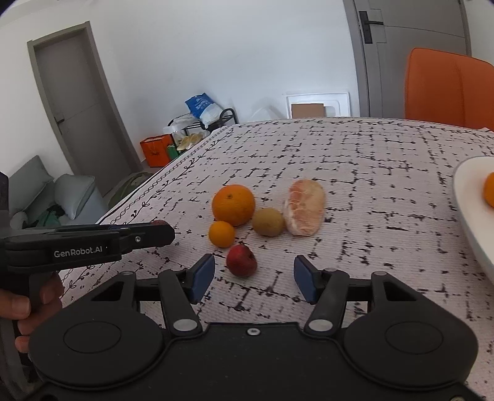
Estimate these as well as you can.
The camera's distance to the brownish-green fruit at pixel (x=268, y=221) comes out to 19.8 cm.
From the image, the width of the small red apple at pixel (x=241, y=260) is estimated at 2.3 cm.
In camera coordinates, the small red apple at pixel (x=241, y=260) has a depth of 16.9 cm.
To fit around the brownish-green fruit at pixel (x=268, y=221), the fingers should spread 3.0 cm.
